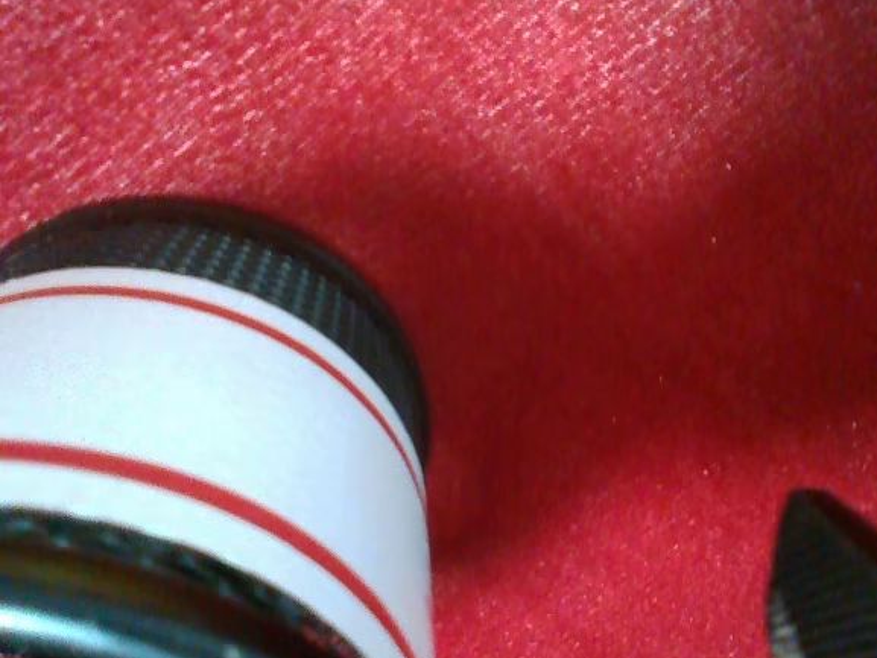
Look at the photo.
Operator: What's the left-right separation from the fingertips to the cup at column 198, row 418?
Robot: From here, 3.2 centimeters to the left.
